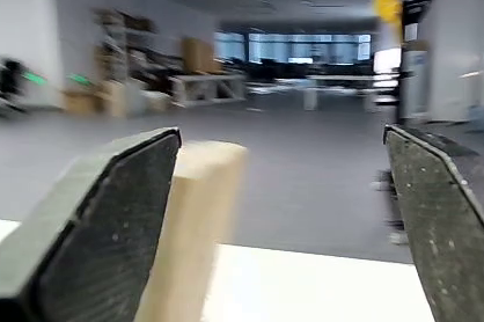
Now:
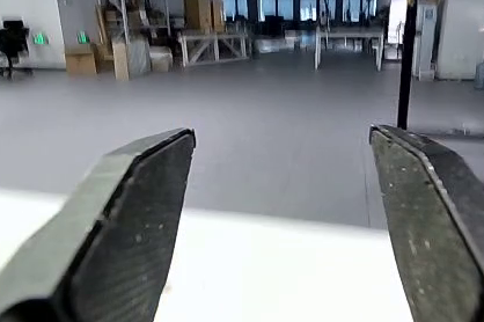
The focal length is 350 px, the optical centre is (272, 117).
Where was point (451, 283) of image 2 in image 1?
on the gripper
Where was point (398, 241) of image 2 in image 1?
on the gripper
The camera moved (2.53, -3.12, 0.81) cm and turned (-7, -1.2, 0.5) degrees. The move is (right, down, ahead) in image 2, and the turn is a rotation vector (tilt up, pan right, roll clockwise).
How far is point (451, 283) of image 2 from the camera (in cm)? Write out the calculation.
Same point in image 1: it moves with the camera, so can't triangulate
Depth by eye: about 6.1 cm
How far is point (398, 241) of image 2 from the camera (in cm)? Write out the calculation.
Same point in image 1: it moves with the camera, so can't triangulate
Depth by eye: about 8.4 cm
